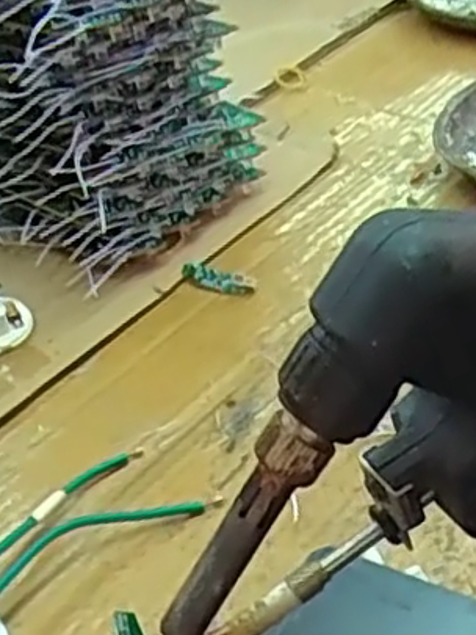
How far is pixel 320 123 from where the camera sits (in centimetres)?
60.8

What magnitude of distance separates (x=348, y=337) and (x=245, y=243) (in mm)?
359

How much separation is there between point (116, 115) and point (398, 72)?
10.31 inches

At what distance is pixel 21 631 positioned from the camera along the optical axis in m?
0.34

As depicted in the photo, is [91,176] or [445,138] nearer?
[91,176]

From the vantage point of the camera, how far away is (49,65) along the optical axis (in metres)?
0.43

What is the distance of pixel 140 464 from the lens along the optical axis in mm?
393

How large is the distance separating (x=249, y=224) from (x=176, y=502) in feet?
0.64

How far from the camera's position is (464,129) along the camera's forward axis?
0.56 metres

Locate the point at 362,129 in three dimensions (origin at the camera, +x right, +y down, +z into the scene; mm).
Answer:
(76, -114, 595)

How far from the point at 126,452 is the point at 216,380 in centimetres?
5.7

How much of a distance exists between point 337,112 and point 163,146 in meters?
0.17

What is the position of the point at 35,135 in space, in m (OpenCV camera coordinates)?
(-0.094, -0.084, 0.458)

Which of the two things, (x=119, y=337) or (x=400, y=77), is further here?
(x=400, y=77)

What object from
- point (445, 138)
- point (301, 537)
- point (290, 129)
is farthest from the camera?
point (290, 129)

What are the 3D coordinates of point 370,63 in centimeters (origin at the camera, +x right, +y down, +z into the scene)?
(9.1, -17.3, 67.3)

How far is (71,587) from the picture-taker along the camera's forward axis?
1.142 ft

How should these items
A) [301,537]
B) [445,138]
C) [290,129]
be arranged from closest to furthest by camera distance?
[301,537] < [445,138] < [290,129]

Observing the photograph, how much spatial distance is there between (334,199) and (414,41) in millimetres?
211

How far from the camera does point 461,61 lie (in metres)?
0.65

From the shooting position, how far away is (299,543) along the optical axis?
0.35m

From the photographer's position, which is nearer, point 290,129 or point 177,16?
point 177,16

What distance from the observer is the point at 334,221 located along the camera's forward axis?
0.52m
